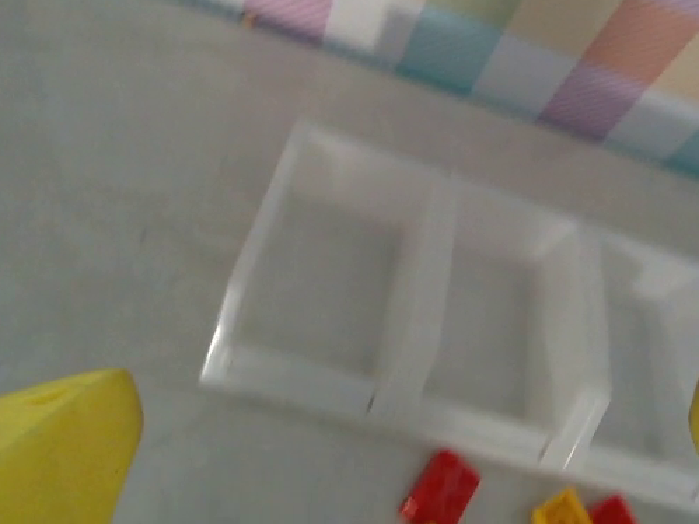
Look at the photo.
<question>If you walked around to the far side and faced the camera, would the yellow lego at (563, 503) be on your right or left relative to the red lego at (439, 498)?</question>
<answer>left</answer>
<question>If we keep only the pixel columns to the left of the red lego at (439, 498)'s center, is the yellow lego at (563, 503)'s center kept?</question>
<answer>no</answer>
